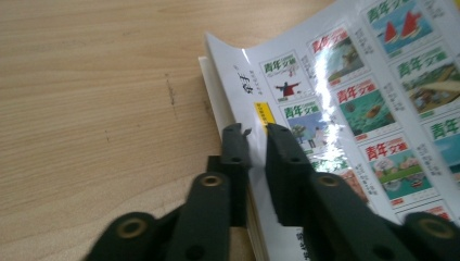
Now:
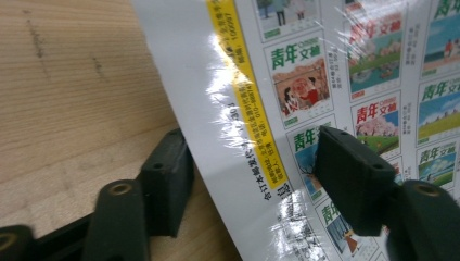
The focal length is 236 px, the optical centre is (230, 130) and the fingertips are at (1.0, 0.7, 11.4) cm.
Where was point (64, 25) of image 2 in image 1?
[187, 80]
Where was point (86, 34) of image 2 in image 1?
[200, 84]
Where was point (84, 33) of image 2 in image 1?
[199, 84]
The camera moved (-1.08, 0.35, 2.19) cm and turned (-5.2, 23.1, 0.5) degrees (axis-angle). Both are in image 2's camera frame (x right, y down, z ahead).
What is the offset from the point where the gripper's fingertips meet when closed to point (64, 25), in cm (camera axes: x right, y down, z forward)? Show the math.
Same point in image 1: (187, 80)
Lens distortion: small
With the camera's turn undone = (187, 80) rotated by (5.2, -23.1, -0.5) degrees = (71, 46)
Shift in y = 46 − 25 = 21 px
Pixels from centre = 46 − 130 = -84 px
Depth = (focal length × move down − pixels from centre × move ahead) / shift = (236 × 0.35 − (-84) × 2.19) / 21 = (82.6 − (-183.96)) / 21 = 266.56 / 21 = 12.7 cm
Right of the camera = (x − centre x) × depth / focal length = (64 − 230) × 12.7 / 236 = -8.9 cm
Down from the camera = (y − centre y) × depth / focal length = (25 − 130) × 12.7 / 236 = -5.7 cm
Offset = (right, down, depth) − fingertips = (-8.9, -5.7, 12.7) − (1.0, 0.7, 11.4) = (-9.9, -6.4, 1.3) cm
Between the fingers? no
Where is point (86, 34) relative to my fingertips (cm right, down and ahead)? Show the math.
Same point in image 1: (200, 84)
Lens distortion: small
With the camera's turn undone = (200, 84) rotated by (5.2, -23.1, -0.5) degrees = (89, 53)
Shift in y = 53 − 34 = 19 px
Pixels from centre = 53 − 130 = -77 px
Depth = (focal length × move down − pixels from centre × move ahead) / shift = (236 × 0.35 − (-77) × 2.19) / 19 = (82.6 − (-168.63)) / 19 = 251.23 / 19 = 13.2 cm
Right of the camera = (x − centre x) × depth / focal length = (86 − 230) × 13.2 / 236 = -8.1 cm
Down from the camera = (y − centre y) × depth / focal length = (34 − 130) × 13.2 / 236 = -5.4 cm
Offset = (right, down, depth) − fingertips = (-8.1, -5.4, 13.2) − (1.0, 0.7, 11.4) = (-9.1, -6.1, 1.8) cm
Between the fingers? no
